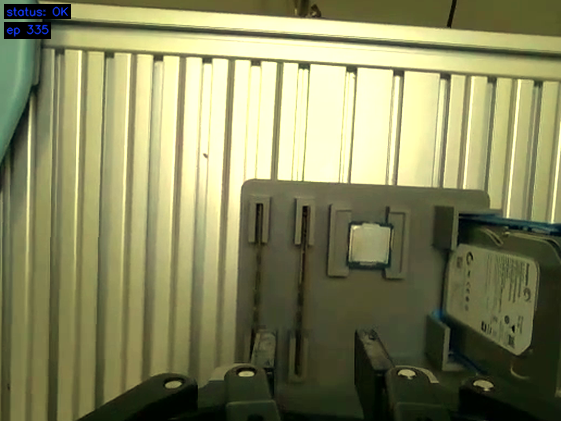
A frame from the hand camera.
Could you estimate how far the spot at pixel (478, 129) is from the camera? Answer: Somewhere near 35.9 cm.
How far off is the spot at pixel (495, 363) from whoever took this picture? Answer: I'd say 26.9 cm.
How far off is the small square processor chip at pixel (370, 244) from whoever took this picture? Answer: Looks like 34.2 cm.
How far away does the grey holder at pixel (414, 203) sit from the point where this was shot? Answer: Close to 35.2 cm.
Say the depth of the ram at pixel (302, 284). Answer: Looks like 35.1 cm.
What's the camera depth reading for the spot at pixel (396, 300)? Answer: Looks like 35.5 cm.
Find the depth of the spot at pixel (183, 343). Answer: It's roughly 36.4 cm from the lens.
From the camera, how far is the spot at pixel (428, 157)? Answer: 35.9 cm, roughly.
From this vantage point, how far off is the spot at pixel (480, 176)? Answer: Estimated at 36.1 cm.
